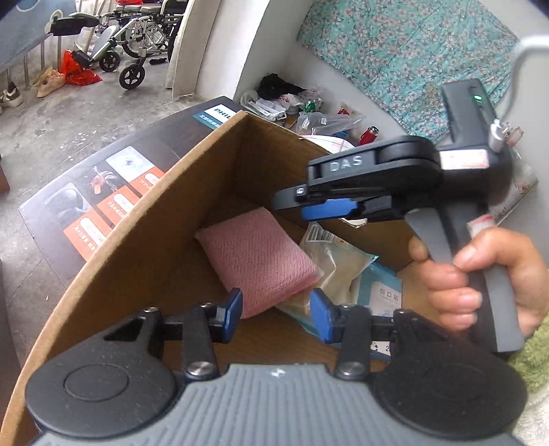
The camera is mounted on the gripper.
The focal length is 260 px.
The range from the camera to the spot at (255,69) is 127.4 cm.
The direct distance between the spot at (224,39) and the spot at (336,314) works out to 147.8 cm.
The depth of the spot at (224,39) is 106.9 cm.
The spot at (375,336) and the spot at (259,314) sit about 16.5 cm from each other.
